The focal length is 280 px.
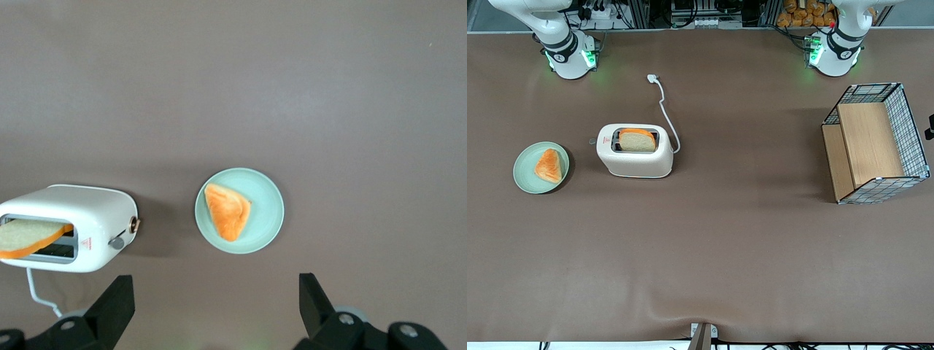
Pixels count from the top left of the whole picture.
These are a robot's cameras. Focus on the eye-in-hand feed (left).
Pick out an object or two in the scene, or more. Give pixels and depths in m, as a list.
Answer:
- small brass-coloured knob (133, 225): 0.627 m

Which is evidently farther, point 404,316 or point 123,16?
point 404,316

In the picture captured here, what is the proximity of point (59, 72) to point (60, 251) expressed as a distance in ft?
1.277

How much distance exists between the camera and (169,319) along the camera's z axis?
70.9 cm

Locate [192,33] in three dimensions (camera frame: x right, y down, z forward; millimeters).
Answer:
(-93, -304, 596)

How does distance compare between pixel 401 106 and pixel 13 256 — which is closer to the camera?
pixel 13 256

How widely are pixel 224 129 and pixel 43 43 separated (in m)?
0.438

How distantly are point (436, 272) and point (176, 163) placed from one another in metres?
0.666

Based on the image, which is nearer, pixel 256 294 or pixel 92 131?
pixel 92 131

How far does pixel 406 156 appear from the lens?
621 millimetres

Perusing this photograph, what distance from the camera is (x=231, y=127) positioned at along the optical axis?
2.051ft

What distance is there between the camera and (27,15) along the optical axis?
0.605m

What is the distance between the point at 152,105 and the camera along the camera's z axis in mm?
624

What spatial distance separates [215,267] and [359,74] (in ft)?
1.792

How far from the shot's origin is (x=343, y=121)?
0.614m

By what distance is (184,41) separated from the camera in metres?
0.600

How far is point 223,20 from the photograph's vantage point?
0.590 meters

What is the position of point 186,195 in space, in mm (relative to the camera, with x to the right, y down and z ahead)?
(-115, 47, 654)
